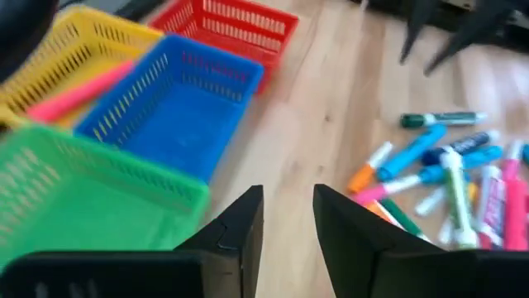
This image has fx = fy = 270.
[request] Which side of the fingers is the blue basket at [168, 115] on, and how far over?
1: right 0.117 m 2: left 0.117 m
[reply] 2
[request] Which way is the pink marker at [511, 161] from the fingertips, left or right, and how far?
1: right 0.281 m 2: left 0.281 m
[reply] 1
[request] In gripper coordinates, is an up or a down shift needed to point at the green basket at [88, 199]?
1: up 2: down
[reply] 2
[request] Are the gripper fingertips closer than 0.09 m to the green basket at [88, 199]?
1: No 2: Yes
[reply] 1
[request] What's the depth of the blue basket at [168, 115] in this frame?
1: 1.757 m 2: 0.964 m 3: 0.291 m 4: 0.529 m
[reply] 3
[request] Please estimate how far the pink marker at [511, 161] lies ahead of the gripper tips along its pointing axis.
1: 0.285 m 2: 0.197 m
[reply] 2
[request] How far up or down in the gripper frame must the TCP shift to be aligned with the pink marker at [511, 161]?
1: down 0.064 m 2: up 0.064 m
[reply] 1
